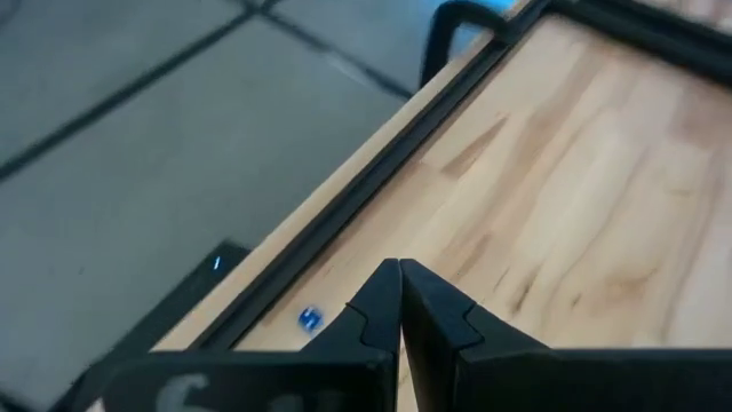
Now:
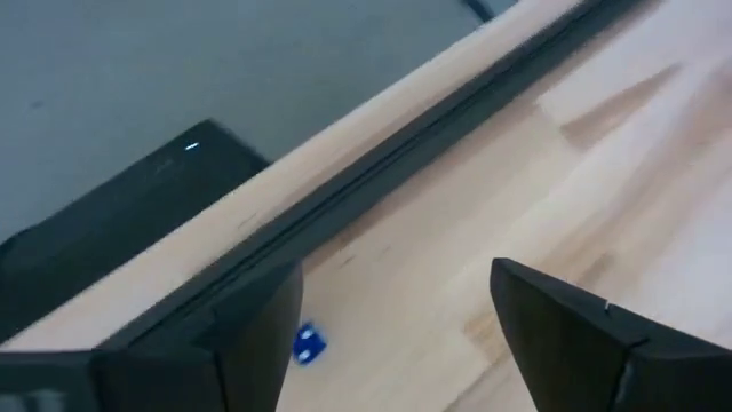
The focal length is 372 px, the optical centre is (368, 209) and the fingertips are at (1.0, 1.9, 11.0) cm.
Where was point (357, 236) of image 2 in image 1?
[330, 257]
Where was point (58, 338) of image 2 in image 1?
[173, 346]
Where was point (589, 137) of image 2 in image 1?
[459, 171]
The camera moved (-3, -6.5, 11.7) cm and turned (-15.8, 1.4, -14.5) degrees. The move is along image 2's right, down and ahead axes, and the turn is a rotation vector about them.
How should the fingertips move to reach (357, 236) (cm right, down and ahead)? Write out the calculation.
Same point in image 1: (330, 257)
Lens distortion: small
Without the rotation = (330, 257) rotated by (15.8, -1.4, 14.5) degrees = (323, 142)
Parallax in y = 142 - 236 = -94 px
Pixels from centre = 142 - 209 = -67 px
Depth = (focal length × move down - pixels from centre × move ahead) / parallax = (372 × (-6.5) - (-67) × 11.7) / (-94) = (-2418 - (-783.9)) / (-94) = -1634.1 / (-94) = 17.4 cm
Right of the camera = (x - centre x) × depth / focal length = (357 - 368) × 17.4 / 372 = -0.5 cm
Down from the camera = (y - centre y) × depth / focal length = (236 - 209) × 17.4 / 372 = 1.3 cm
Offset = (right, down, depth) - fingertips = (-0.5, 1.3, 17.4) - (1.0, 1.9, 11.0) = (-1.5, -0.6, 6.4) cm
Between the fingers? no
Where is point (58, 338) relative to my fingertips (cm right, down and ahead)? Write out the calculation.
Same point in image 1: (173, 346)
Lens distortion: small
Without the rotation = (173, 346) rotated by (15.8, -1.4, 14.5) degrees = (155, 188)
Parallax in y = 188 - 338 = -150 px
Pixels from centre = 188 - 209 = -21 px
Depth = (focal length × move down - pixels from centre × move ahead) / parallax = (372 × (-6.5) - (-21) × 11.7) / (-150) = (-2418 - (-245.7)) / (-150) = -2172.3 / (-150) = 14.5 cm
Right of the camera = (x - centre x) × depth / focal length = (58 - 368) × 14.5 / 372 = -12.1 cm
Down from the camera = (y - centre y) × depth / focal length = (338 - 209) × 14.5 / 372 = 5.0 cm
Offset = (right, down, depth) - fingertips = (-12.1, 5.0, 14.5) - (1.0, 1.9, 11.0) = (-13.1, 3.1, 3.5) cm
Between the fingers? no
